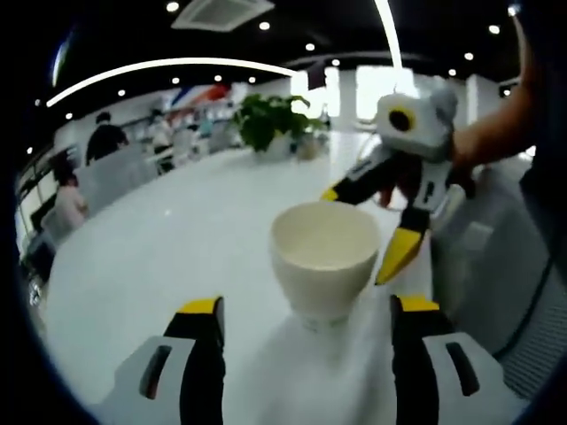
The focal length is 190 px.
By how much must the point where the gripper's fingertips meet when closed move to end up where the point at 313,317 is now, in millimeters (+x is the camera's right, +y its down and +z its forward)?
(11, 27, 8)

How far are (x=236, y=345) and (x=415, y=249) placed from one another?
18.7 cm

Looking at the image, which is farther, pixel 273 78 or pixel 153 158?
pixel 273 78

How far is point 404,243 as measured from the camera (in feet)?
0.44

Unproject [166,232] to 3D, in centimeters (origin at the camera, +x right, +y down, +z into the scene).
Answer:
(-29.6, 3.1, 33.3)

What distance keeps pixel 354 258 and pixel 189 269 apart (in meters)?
0.25

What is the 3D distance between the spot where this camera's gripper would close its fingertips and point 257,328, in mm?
87

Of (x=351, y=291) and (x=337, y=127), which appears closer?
(x=351, y=291)

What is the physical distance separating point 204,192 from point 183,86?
219.26 inches

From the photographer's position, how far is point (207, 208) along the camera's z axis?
0.41 meters

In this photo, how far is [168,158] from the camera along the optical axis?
2.02m

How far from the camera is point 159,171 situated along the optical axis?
2.05 meters

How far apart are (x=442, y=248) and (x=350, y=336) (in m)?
0.20

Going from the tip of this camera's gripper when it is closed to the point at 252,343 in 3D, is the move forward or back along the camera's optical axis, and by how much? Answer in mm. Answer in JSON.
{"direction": "forward", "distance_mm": 26}

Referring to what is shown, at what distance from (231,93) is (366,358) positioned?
6.79m

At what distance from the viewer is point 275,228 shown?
123mm

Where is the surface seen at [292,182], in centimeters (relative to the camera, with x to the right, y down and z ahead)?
(-2.6, -9.7, 51.6)

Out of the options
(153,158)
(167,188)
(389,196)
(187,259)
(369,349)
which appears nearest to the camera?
(369,349)

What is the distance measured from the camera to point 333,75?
14.296 ft

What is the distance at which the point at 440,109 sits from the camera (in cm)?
11.7

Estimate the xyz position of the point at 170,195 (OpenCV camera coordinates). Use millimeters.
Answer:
(-453, -79, 531)

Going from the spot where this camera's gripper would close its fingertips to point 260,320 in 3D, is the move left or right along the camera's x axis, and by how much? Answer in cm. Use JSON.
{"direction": "left", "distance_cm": 4.2}

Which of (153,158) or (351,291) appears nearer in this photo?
(351,291)

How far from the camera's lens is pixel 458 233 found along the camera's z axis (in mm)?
210

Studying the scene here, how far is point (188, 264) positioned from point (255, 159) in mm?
664

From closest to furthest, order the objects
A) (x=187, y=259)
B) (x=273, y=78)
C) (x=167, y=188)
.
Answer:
(x=187, y=259)
(x=167, y=188)
(x=273, y=78)

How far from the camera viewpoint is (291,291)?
119 mm
